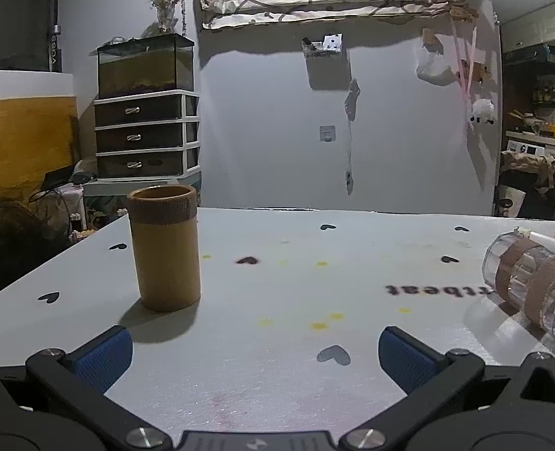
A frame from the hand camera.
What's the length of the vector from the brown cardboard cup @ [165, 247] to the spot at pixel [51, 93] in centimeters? 125.9
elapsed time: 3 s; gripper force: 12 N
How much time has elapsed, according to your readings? 3 s
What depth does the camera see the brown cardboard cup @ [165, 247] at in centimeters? 35.5
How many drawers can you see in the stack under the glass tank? There are three drawers in the stack.
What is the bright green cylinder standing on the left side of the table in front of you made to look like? The cylinder standing on the left side of the table isn't bright green; it's tan with a darker brown band at the top.
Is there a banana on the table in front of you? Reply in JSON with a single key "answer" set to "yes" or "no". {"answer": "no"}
